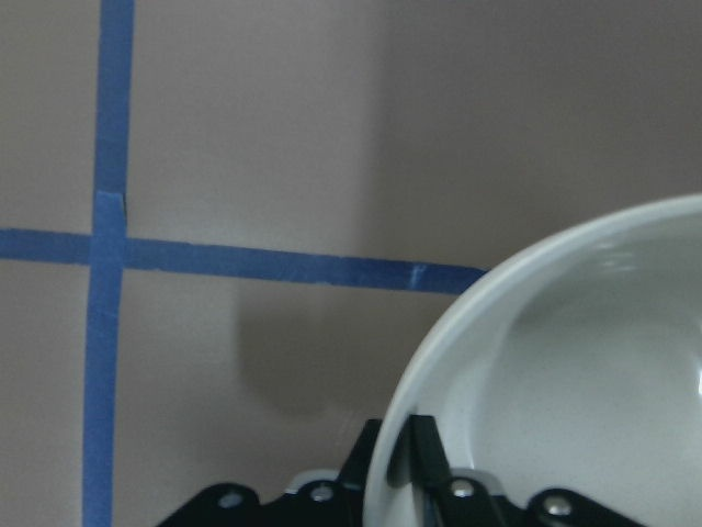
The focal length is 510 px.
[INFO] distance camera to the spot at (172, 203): 0.162 metres.
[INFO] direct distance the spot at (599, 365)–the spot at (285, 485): 0.117 metres.
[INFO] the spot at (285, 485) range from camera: 0.180 metres.
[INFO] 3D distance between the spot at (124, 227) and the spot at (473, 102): 0.119 metres.
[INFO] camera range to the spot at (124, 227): 0.161 metres.
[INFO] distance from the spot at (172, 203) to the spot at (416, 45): 0.092 metres.
